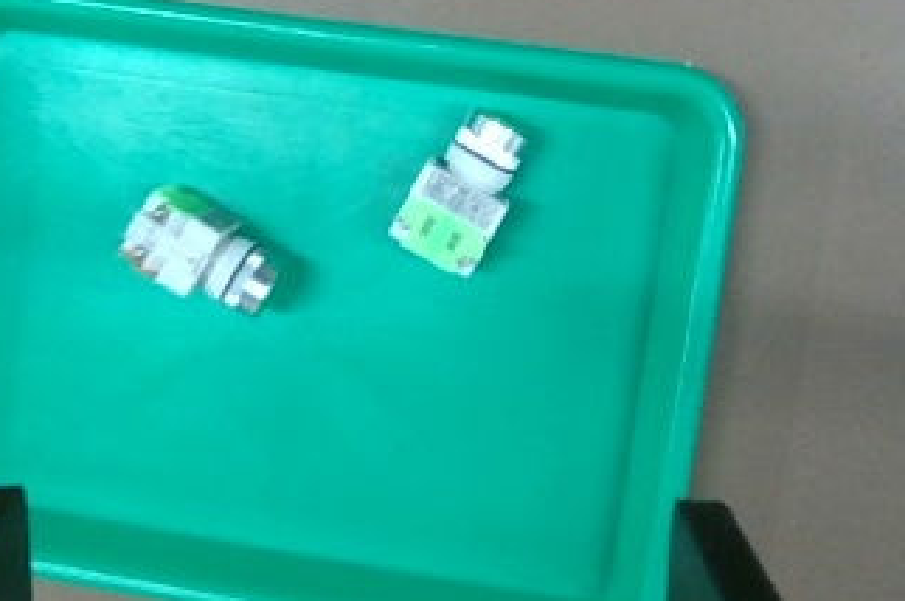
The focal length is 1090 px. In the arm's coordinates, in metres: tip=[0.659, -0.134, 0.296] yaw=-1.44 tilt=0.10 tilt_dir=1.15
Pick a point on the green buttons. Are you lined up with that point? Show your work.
Green buttons: at (192, 251)
Where the gripper would land: (459, 271)
Offset right in the picture ≈ -0.104 m
Offset up in the picture ≈ 0.014 m
Picture right, in the arm's axes = (cos(yaw), sin(yaw)) = (cos(-1.44), sin(-1.44)) = (0.130, -0.991)
Picture up, in the arm's axes = (-sin(yaw), cos(yaw)) = (0.991, 0.130)
Move = offset right * picture right + offset up * picture up = -0.104 * (0.130, -0.991) + 0.014 * (0.991, 0.130) = (0.000, 0.105) m
Target = tip + move = (0.659, -0.134) + (0.000, 0.105) = (0.659, -0.029) m
Distance to move = sqrt(0.000^2 + 0.105^2) = 0.105 m
Lined up (within 0.02 m)? 0.105 >= 0.02, so no
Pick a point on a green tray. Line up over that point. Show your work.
Green tray: at (327, 546)
Where the gripper would land: (459, 271)
Offset right in the picture ≈ -0.060 m
Offset up in the picture ≈ -0.123 m
Picture right, in the arm's axes = (cos(yaw), sin(yaw)) = (cos(-1.44), sin(-1.44)) = (0.130, -0.991)
Picture up, in the arm's axes = (-sin(yaw), cos(yaw)) = (0.991, 0.130)
Move = offset right * picture right + offset up * picture up = -0.060 * (0.130, -0.991) + (-0.123) * (0.991, 0.130) = (-0.130, 0.043) m
Target = tip + move = (0.659, -0.134) + (-0.130, 0.043) = (0.529, -0.091) m
Distance to move = sqrt((-0.130)^2 + 0.043^2) = 0.137 m
Already lined up (within 0.02 m)? 0.137 >= 0.02, so no
